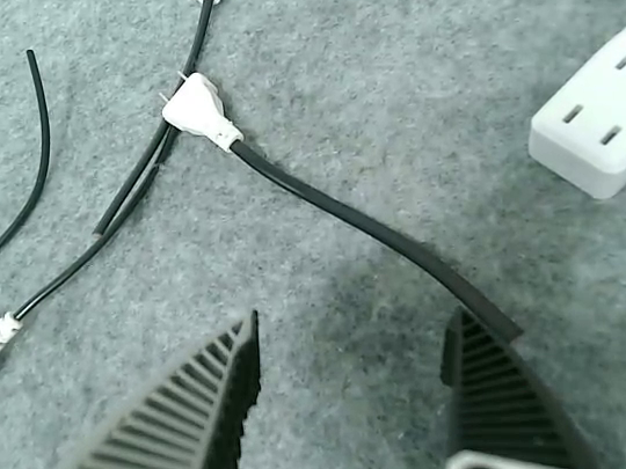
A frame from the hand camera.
Compute the depth of point (x=144, y=116) in camera coordinates. Reply in plain English.
The depth is 21.0 centimeters.
Camera distance of point (x=209, y=225)? Reply in plain English.
It's roughly 18.1 centimeters from the lens.
Depth estimate for point (x=378, y=12), please. Reply in plain English.
The depth is 18.6 centimeters.
Could you estimate how far point (x=91, y=413) is from the camera? Reply in plain English.
Maybe 17.2 centimeters.
Let me know whether point (x=579, y=188) is farther from the camera than 7.7 centimeters.
Yes
i need the depth for point (x=288, y=357)
Reply in plain English.
The camera is 15.5 centimeters from point (x=288, y=357).
